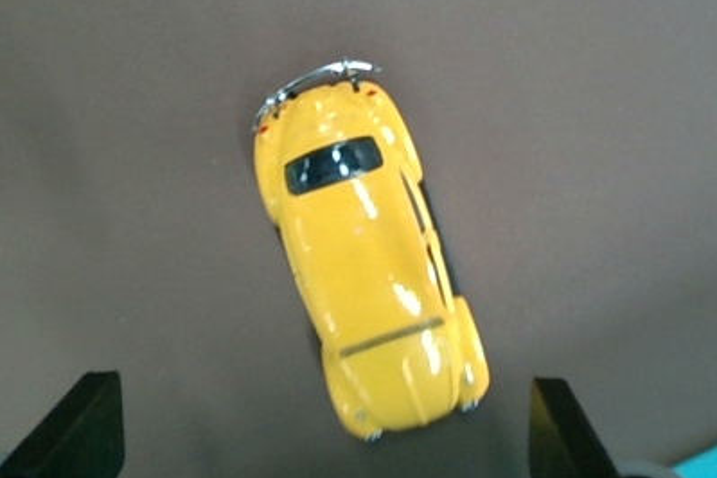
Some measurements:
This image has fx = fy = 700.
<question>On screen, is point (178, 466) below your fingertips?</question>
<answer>Yep.</answer>
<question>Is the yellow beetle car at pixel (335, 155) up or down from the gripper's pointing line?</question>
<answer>Up.</answer>
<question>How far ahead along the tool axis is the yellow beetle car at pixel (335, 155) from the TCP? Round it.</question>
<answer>About 3 centimeters.</answer>
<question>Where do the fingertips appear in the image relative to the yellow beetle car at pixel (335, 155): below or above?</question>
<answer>Below.</answer>
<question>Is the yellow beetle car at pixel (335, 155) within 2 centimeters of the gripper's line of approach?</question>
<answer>Nope.</answer>
